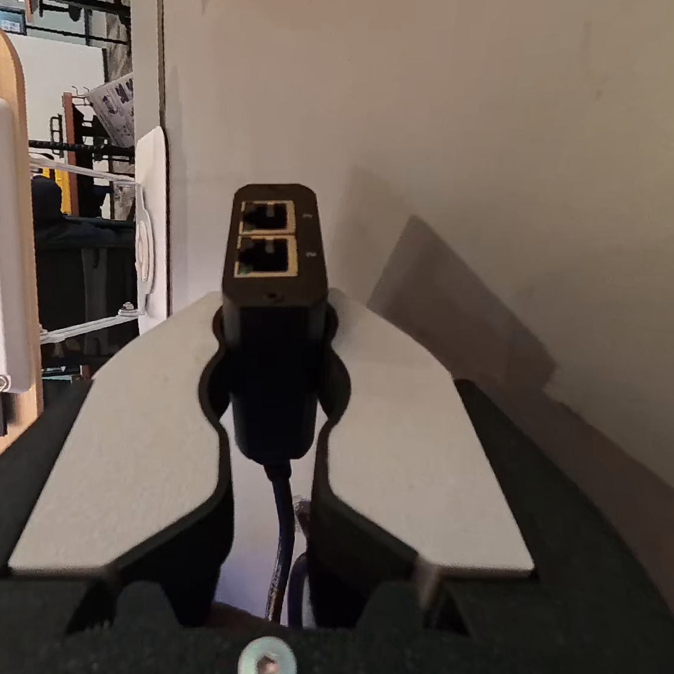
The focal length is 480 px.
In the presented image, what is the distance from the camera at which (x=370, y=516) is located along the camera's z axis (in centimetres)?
6.9

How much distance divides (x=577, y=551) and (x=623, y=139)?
2.65 inches

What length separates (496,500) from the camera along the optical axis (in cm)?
7.4

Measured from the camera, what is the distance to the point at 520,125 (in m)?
0.11

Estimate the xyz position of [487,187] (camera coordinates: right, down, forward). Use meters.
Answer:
(0.033, -0.033, 0.113)

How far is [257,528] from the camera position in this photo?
0.834 feet

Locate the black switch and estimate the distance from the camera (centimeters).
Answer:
(274, 319), 9.3 centimeters

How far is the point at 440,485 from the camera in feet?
0.25

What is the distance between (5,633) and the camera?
0.167 feet

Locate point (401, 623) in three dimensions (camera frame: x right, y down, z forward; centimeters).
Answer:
(0.7, 3.3, 5.7)

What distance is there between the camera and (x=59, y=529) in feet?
0.20

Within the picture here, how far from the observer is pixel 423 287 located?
13.4cm

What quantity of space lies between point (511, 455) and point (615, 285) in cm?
3.6

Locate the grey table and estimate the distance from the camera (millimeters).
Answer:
[572, 70], 96 millimeters
